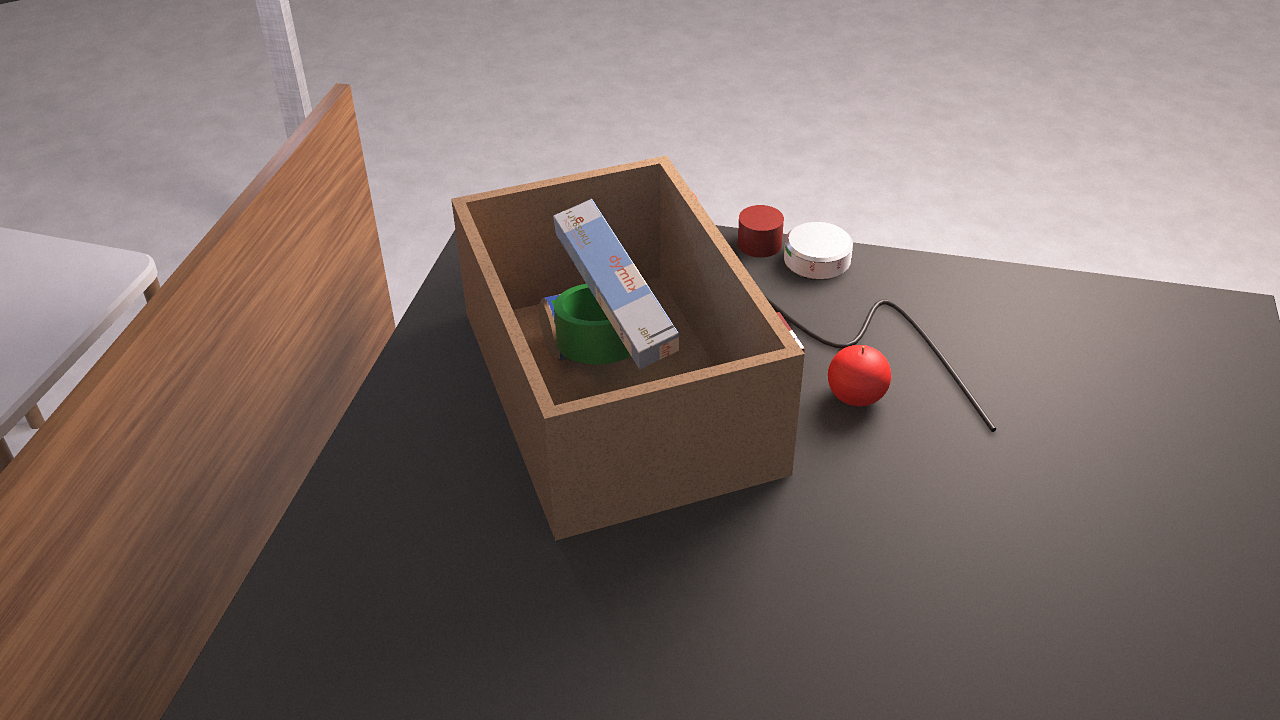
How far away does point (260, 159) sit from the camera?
304.0cm

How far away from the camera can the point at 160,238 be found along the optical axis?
2791 millimetres

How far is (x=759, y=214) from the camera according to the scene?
1.572 metres

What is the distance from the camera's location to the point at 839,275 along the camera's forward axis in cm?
153.6

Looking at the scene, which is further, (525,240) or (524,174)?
(524,174)

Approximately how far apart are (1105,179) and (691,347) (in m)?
1.873

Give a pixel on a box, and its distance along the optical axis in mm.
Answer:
(616, 284), 1258 mm

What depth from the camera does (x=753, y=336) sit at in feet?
4.132

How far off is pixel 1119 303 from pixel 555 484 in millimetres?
766

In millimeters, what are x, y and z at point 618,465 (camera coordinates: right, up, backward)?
(-21, -102, -1183)

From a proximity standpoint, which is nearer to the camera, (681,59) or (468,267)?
(468,267)

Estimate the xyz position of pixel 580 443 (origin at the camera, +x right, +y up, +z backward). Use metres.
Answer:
(-0.056, -0.078, -1.146)

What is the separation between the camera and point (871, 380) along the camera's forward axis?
1320mm

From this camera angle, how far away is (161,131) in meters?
3.147

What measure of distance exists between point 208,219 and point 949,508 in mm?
2129

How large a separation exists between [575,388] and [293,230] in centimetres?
43.9

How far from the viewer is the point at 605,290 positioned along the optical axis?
1.255 meters

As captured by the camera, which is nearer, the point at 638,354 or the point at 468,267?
the point at 638,354
